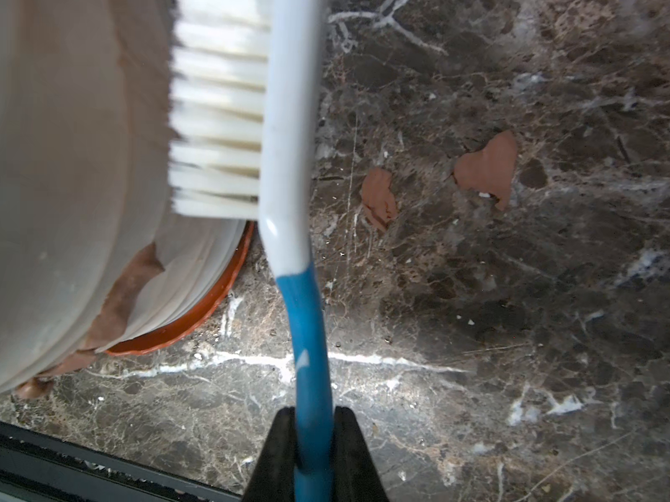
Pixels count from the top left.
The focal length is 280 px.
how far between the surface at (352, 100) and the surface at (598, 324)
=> approx. 20.2 centimetres
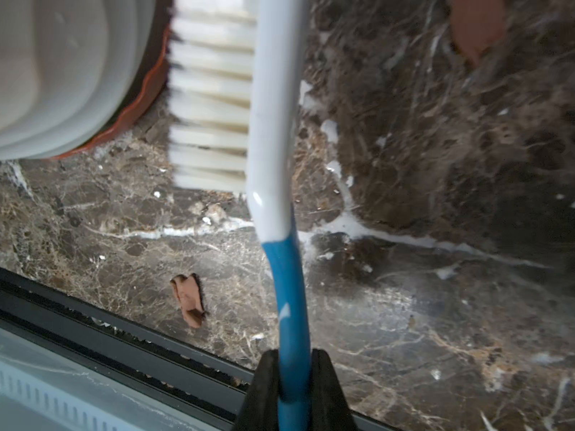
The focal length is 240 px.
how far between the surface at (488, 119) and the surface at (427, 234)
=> approx. 5.9 centimetres
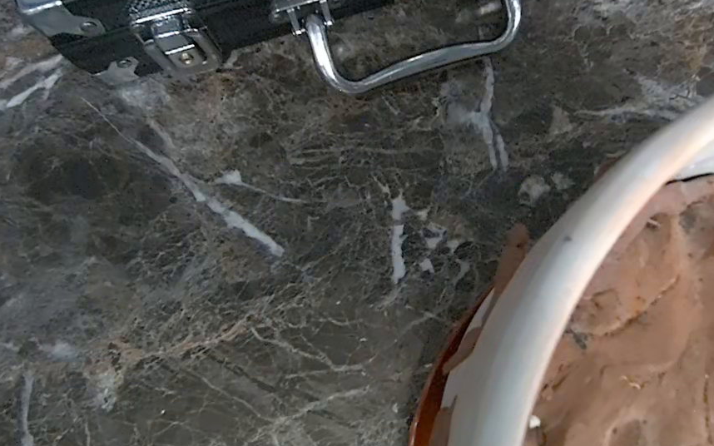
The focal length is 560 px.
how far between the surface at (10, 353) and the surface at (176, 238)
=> approx. 8.0 centimetres
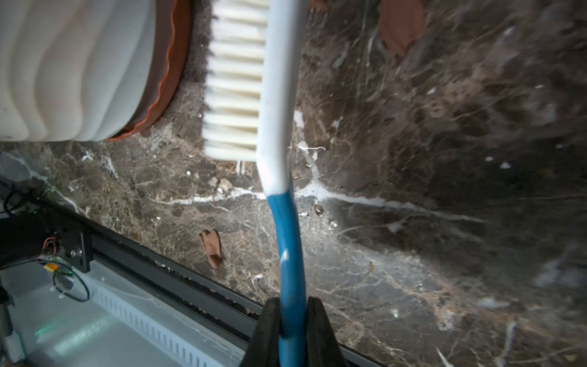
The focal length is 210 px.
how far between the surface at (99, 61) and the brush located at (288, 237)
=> approx. 15.8 centimetres
